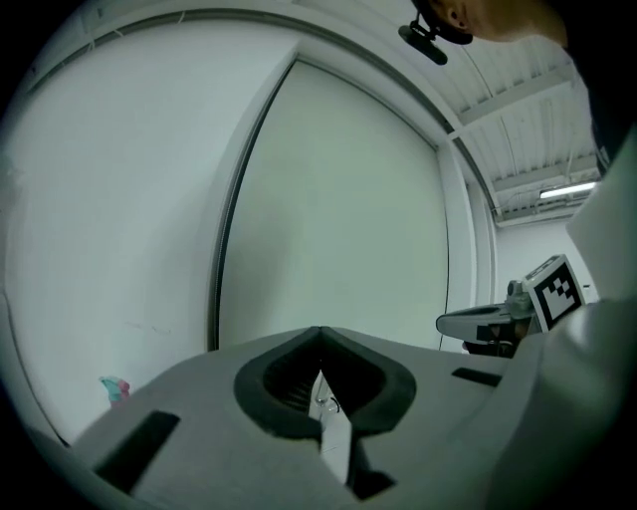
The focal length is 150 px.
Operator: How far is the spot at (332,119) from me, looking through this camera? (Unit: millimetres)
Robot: around 601 mm
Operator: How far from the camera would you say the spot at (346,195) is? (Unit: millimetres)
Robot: around 568 mm
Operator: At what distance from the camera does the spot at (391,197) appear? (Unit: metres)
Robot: around 0.695 m
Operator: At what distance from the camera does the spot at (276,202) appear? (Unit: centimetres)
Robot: around 44.8 cm
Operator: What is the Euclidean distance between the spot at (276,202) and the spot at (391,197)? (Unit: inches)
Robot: around 22.7 in
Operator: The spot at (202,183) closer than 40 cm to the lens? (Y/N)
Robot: Y
